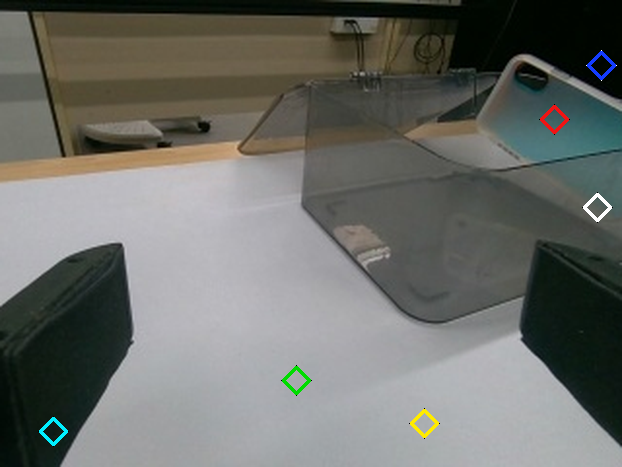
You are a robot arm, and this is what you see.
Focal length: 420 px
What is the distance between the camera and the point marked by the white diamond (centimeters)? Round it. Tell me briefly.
Roughly 26 cm.
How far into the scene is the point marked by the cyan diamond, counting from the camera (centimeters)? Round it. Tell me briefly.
Somewhere near 6 cm.
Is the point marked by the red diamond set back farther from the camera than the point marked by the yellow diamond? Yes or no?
Yes.
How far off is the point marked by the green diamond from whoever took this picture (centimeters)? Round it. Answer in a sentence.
The camera is 20 cm from the point marked by the green diamond.
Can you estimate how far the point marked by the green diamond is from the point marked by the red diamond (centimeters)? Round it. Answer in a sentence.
They're about 31 cm apart.
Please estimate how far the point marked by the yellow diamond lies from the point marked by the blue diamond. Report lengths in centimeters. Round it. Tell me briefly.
Around 124 cm.
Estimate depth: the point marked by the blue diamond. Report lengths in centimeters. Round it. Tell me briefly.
Depth: 110 cm.
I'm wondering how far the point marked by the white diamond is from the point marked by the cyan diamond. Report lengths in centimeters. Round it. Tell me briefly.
29 cm
